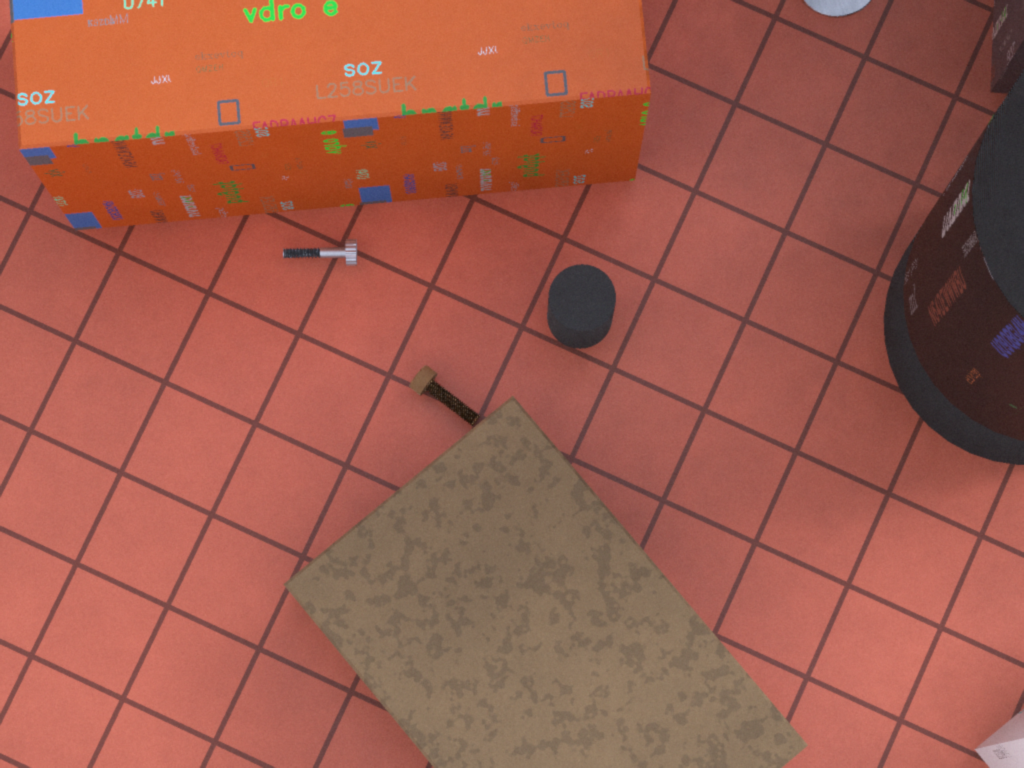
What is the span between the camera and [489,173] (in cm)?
75.0

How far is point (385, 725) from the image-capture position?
0.750 metres

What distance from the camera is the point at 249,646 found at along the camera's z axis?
0.753 meters

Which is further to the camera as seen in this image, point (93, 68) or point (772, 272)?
point (772, 272)

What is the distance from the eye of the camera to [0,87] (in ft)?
2.553

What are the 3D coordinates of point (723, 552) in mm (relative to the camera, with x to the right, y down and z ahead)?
(57, 45, 757)

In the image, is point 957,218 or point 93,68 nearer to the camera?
point 957,218

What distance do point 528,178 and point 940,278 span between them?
0.136 m

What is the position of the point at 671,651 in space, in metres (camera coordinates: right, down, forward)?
(0.041, 0.068, 0.718)

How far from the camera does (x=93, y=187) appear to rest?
72.6 cm

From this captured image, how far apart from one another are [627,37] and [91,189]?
14.7cm

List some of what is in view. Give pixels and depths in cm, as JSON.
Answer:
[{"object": "bolt", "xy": [441, 394], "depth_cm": 75.9}]

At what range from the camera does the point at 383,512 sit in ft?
2.373

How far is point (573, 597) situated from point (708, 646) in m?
0.036

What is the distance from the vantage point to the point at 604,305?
741 mm

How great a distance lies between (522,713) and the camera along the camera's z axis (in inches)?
28.15

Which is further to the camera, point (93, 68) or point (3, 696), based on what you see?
point (3, 696)

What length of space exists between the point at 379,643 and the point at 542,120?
0.139 m
